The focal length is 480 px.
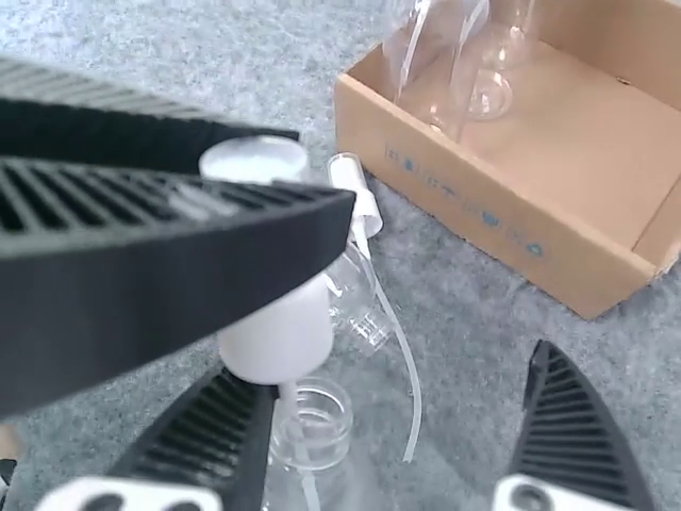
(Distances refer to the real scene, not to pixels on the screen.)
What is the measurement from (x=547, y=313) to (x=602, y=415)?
0.452 ft

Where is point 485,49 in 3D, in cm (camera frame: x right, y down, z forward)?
(8.5, -13.1, 30.4)

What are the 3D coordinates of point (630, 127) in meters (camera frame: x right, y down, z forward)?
(0.162, -0.075, 0.279)

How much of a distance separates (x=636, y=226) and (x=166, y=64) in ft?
0.937

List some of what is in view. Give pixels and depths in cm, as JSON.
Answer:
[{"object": "open bottle", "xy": [311, 424], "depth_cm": 20.0}]

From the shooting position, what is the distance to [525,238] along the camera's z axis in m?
0.204

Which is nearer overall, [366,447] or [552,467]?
[552,467]

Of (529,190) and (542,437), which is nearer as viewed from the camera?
(542,437)

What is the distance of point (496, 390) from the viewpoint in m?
0.208

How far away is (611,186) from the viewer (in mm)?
262

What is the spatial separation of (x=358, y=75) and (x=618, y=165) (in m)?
0.155

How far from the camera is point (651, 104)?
0.937ft

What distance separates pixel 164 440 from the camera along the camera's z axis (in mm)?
87

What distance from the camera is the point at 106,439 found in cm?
19.9

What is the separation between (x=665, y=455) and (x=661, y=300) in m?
0.071

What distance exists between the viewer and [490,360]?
8.42 inches

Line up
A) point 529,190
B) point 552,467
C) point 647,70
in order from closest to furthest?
point 552,467 → point 529,190 → point 647,70

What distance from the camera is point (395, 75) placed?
226 millimetres
